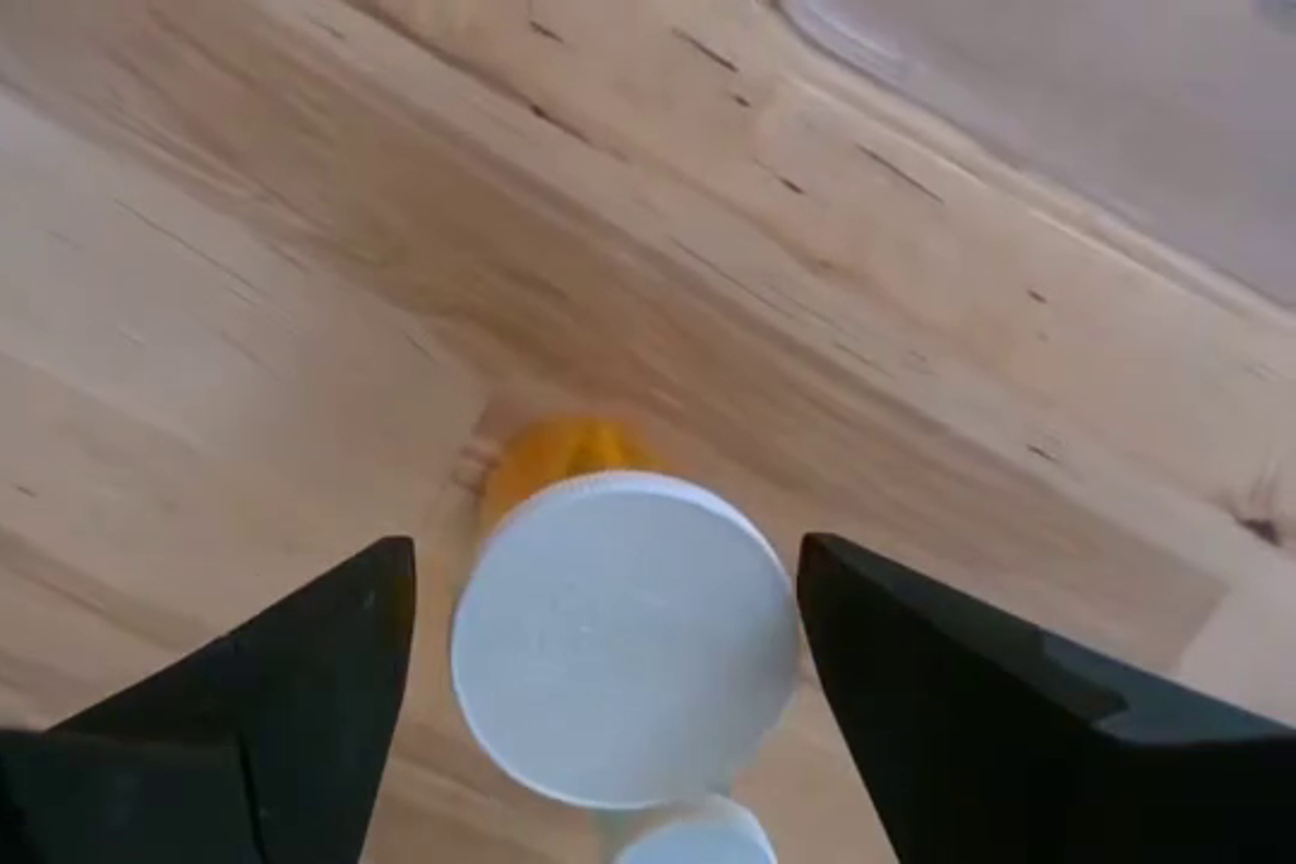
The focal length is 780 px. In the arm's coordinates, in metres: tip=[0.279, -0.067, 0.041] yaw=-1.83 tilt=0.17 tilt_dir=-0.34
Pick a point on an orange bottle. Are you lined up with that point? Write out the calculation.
Orange bottle: pixel (622, 630)
Going straight down, the gripper lands at: (619, 562)
Offset right in the picture ≈ -0.001 m
Offset up in the picture ≈ -0.003 m
Picture right, in the arm's axes = (cos(yaw), sin(yaw)) = (cos(-1.83), sin(-1.83)) = (-0.256, -0.967)
Picture up, in the arm's axes = (-sin(yaw), cos(yaw)) = (0.967, -0.256)
Move = offset right × picture right + offset up × picture up = -0.001 × (-0.256, -0.967) + (-0.003) × (0.967, -0.256) = (-0.003, 0.002) m
New position = tip + move = (0.279, -0.067) + (-0.003, 0.002) = (0.276, -0.065) m
Distance to move = √((-0.003)² + 0.002²) = 0.004 m
Lined up (within 0.02 m)? 0.004 < 0.02, so yes
